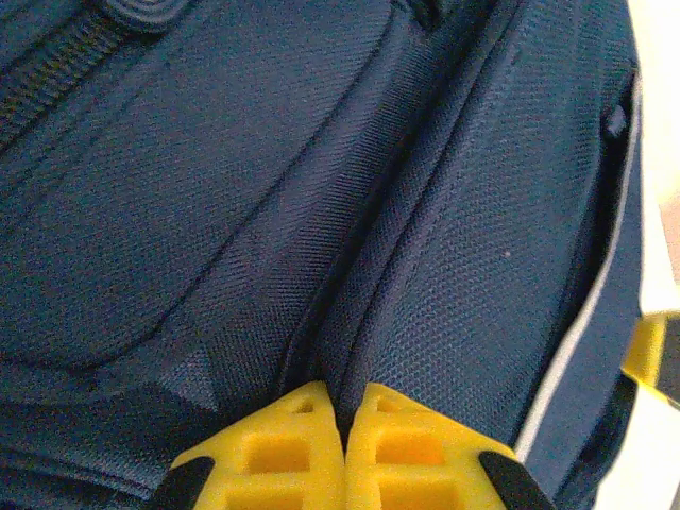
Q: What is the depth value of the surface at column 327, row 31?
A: Approx. 9.9 cm
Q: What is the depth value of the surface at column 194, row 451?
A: Approx. 6.5 cm
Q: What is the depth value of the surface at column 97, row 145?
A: Approx. 7.2 cm
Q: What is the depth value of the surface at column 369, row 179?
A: Approx. 11.1 cm
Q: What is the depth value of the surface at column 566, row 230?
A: Approx. 14.7 cm
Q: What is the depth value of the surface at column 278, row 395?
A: Approx. 9.3 cm
